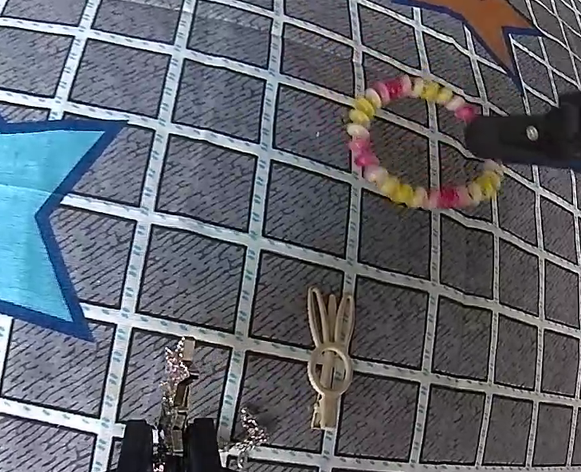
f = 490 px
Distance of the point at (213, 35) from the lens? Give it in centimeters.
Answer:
21.0 cm
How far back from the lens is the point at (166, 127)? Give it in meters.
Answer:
0.189 m
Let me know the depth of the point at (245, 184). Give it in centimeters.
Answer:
19.5 cm
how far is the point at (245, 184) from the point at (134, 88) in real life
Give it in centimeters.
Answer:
6.1 cm
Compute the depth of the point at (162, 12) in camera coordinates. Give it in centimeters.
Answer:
20.5 cm
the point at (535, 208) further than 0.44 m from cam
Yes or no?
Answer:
no
